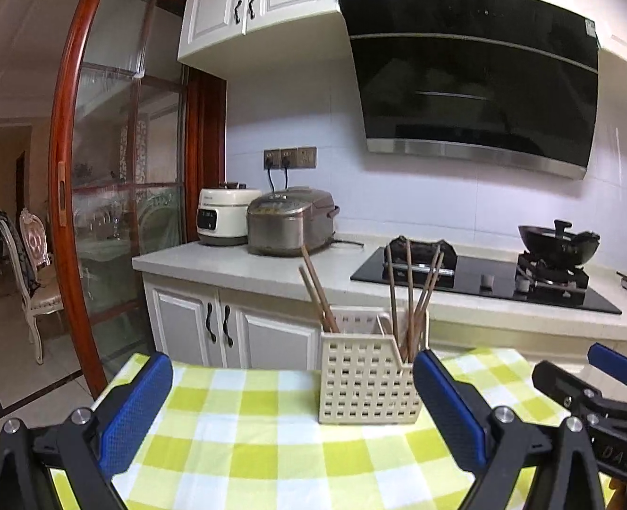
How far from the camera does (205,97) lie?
1.281 meters

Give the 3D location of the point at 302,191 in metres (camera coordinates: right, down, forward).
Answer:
(-0.037, -0.219, 0.990)

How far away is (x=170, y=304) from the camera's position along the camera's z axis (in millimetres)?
902

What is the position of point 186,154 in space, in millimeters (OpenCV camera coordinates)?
(-610, -502, 1270)

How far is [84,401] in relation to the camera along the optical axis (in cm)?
109.0

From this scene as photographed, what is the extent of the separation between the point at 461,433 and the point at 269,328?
0.723m

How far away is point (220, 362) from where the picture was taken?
86.5 cm

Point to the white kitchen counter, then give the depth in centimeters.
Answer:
(246, 273), 75.7 centimeters

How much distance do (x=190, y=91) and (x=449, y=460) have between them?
5.354 ft

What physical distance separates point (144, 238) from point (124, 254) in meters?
0.126

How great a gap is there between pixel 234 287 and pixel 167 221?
29.82 inches

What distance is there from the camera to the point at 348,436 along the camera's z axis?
0.330 metres

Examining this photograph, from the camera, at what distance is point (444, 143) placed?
36.12 inches

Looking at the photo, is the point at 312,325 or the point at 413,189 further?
the point at 413,189

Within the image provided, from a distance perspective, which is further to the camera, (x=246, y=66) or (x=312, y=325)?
(x=246, y=66)

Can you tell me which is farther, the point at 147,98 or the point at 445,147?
the point at 147,98

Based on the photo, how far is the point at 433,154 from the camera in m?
0.976

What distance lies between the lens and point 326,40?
89.7cm
